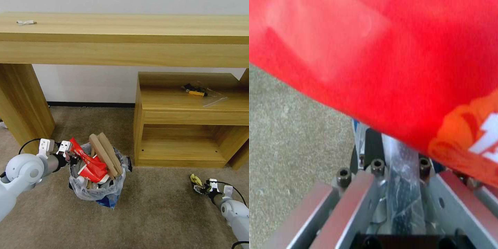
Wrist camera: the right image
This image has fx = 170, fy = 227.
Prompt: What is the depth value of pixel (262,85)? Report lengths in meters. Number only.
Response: 0.436

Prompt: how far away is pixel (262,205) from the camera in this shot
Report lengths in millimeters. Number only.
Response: 365

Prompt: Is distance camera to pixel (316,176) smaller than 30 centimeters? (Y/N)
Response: N

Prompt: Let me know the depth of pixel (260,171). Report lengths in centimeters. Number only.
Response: 38.3

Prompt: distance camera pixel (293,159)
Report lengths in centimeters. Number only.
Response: 40.2

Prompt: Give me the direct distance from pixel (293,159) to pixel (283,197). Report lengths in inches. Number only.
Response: 2.6

